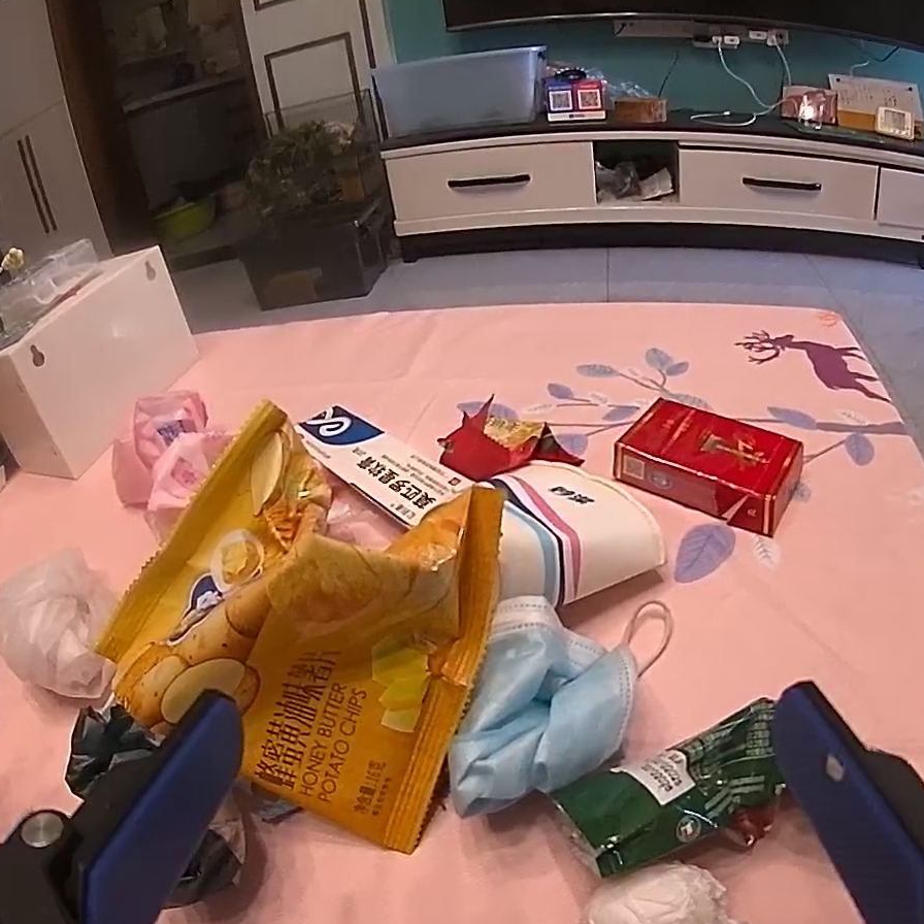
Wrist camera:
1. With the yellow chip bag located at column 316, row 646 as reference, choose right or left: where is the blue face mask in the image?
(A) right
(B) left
(A)
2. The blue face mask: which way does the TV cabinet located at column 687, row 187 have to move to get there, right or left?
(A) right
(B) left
(B)
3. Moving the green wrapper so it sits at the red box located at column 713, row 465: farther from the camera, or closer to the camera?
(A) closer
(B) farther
(B)
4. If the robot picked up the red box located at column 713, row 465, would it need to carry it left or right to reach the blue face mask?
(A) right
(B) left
(B)
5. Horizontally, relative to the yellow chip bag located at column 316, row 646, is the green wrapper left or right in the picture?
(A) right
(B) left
(A)
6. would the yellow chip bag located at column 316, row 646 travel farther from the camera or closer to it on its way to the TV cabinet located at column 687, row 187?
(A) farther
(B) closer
(A)
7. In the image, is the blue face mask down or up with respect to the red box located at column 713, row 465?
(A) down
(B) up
(A)
